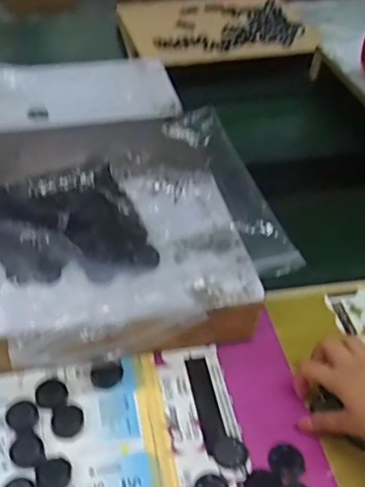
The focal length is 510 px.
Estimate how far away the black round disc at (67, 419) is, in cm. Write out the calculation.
Edges: (67, 404), (67, 438)
True span ≈ 3.0 cm
Span in the image = 438 - 404 = 34 px
Distance = focal length × true span / span in the image = 510 × 3.0 / 34 = 45.0 cm
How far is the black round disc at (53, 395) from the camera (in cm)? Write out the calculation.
Edges: (35, 393), (68, 393)
True span ≈ 3.1 cm
Span in the image = 68 - 35 = 33 px
Distance = focal length × true span / span in the image = 510 × 3.1 / 33 = 47.9 cm
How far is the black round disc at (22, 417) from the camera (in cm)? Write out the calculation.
Edges: (5, 417), (38, 417)
True span ≈ 3.0 cm
Span in the image = 38 - 5 = 33 px
Distance = focal length × true span / span in the image = 510 × 3.0 / 33 = 46.4 cm
